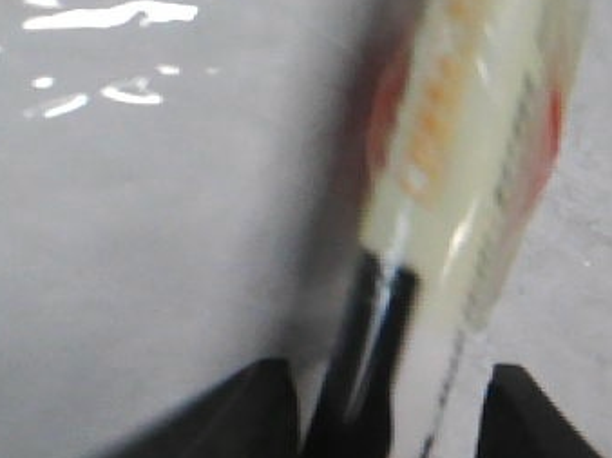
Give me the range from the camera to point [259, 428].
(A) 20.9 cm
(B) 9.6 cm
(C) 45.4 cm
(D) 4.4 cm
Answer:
B
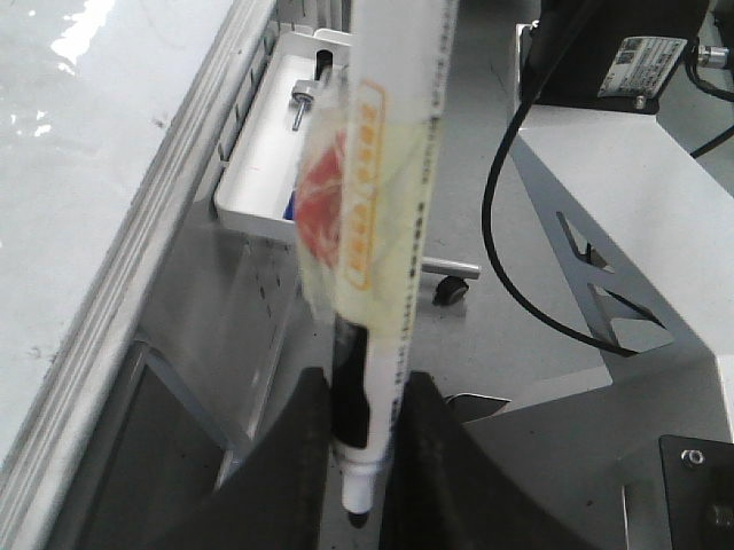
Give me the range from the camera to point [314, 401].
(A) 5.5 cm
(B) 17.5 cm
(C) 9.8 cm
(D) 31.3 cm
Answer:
C
